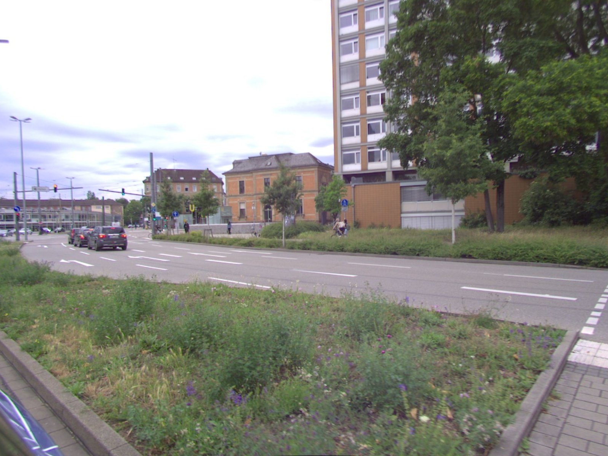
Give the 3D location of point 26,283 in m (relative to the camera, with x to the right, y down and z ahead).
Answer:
(-7.07, 1.37, 10.01)

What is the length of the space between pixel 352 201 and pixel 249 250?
1187 centimetres

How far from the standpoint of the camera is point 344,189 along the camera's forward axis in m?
34.0

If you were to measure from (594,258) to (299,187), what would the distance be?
1533 centimetres

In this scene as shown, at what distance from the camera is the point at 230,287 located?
9881 mm

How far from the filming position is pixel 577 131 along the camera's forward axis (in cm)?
1636

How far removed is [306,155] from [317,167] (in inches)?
207

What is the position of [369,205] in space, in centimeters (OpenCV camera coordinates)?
(659, -223, 3748)

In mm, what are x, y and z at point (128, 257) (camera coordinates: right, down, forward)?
(-9806, 1619, 21679)

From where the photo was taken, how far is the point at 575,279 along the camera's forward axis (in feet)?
32.5

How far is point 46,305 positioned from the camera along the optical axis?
7.66m

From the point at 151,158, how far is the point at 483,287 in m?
48.4

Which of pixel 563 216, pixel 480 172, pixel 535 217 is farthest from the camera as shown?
pixel 535 217

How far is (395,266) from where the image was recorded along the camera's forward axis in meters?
14.4

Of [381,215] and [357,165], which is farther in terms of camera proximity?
[357,165]

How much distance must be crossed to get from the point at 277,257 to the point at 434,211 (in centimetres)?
2001

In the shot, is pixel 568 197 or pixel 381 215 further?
pixel 381 215

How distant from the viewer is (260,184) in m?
70.5

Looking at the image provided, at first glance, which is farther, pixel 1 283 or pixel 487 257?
pixel 487 257

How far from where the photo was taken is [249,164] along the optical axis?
75042 mm

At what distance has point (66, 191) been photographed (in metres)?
44.0

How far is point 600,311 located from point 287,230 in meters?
28.3

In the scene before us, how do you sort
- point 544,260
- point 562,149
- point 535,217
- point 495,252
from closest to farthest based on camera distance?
point 544,260 → point 495,252 → point 562,149 → point 535,217
